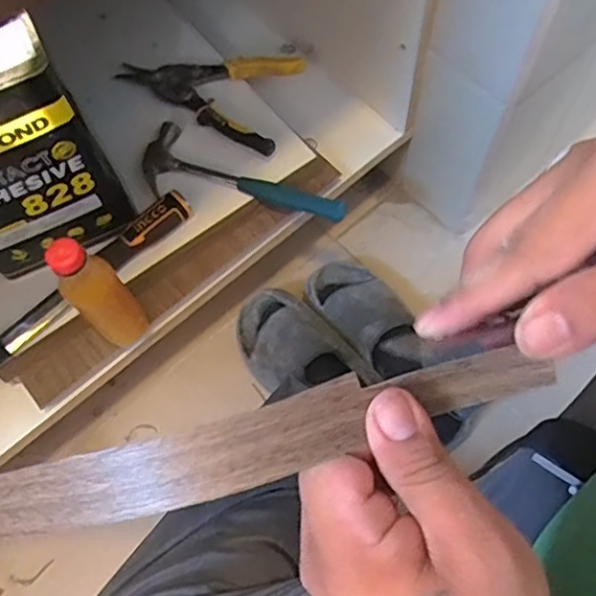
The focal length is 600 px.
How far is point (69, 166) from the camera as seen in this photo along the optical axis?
0.572 meters

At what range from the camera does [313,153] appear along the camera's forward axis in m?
0.728

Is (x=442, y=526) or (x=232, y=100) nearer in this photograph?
(x=442, y=526)

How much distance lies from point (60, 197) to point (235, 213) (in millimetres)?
193

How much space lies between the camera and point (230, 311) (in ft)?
2.747

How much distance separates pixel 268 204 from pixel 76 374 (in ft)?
0.944

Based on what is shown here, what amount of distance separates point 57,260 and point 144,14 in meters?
0.492

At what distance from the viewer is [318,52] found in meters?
0.815

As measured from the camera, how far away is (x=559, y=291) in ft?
0.686

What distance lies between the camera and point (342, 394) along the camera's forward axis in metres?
0.214

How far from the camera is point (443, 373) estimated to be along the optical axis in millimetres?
227

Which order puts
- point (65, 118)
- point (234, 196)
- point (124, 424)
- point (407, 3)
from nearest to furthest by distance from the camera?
point (65, 118) → point (407, 3) → point (234, 196) → point (124, 424)

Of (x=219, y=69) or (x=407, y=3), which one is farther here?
(x=219, y=69)

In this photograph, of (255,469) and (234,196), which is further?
(234,196)

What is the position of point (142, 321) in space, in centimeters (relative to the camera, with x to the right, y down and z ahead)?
(-16.6, 2.5, 63.9)

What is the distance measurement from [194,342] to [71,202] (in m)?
0.278

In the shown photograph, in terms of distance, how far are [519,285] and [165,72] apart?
2.194 feet

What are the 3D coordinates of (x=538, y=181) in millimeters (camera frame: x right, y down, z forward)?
(93, -45, 234)

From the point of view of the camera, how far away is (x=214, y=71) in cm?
76.3

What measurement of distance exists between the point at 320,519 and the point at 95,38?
32.01 inches

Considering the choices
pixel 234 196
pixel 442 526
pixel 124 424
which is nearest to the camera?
pixel 442 526

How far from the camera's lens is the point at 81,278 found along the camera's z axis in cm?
54.4

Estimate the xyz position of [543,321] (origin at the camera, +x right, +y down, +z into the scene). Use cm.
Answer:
(8.5, 0.8, 20.8)
